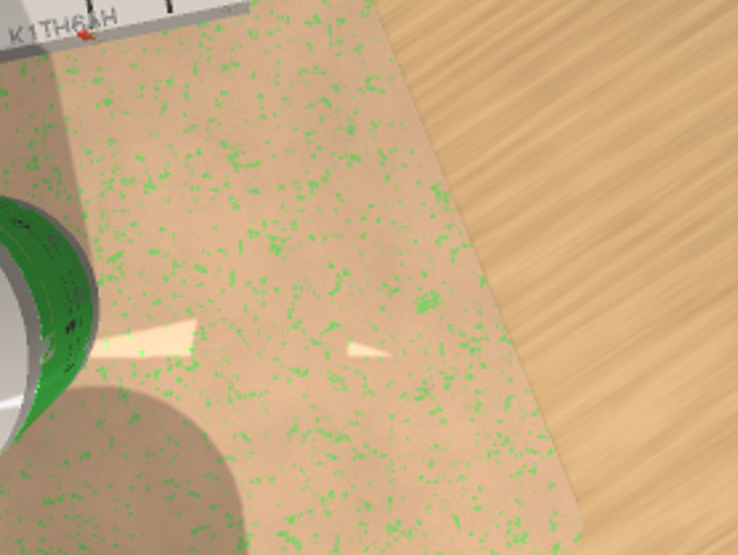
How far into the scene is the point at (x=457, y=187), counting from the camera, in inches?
13 in
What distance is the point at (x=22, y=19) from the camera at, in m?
0.29 m
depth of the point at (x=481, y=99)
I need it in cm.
33 cm
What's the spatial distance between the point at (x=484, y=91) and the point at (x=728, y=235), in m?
0.08 m
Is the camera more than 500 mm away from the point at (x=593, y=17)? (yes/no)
No
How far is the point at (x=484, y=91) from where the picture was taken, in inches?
13 in
